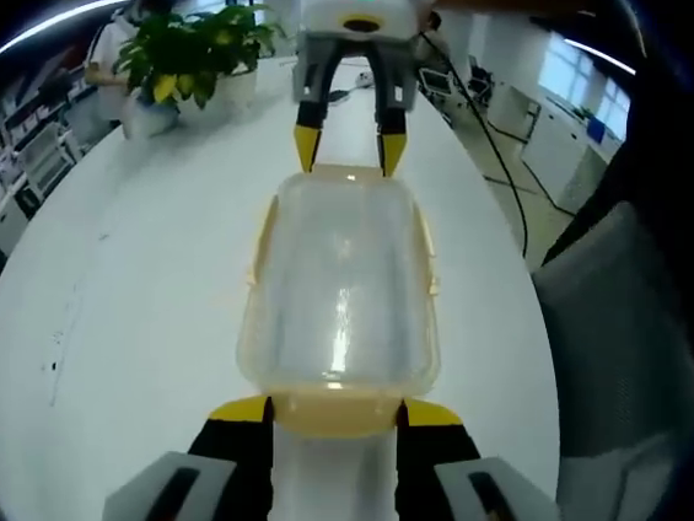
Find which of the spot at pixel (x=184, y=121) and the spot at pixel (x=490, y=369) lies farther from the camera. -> spot at pixel (x=184, y=121)
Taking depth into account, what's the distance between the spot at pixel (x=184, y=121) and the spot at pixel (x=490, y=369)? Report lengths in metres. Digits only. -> 0.754
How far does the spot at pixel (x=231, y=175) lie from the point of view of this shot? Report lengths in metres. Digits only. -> 0.349
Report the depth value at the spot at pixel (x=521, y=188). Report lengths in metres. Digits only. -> 1.946
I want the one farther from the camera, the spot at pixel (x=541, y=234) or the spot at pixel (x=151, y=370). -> spot at pixel (x=541, y=234)
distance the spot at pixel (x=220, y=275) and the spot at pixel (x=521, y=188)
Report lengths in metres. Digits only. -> 2.539
